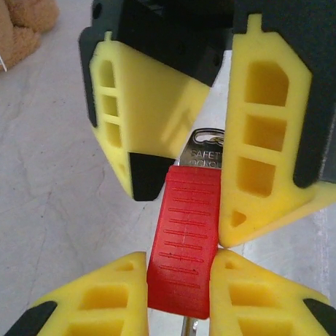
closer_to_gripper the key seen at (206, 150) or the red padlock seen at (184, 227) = red padlock
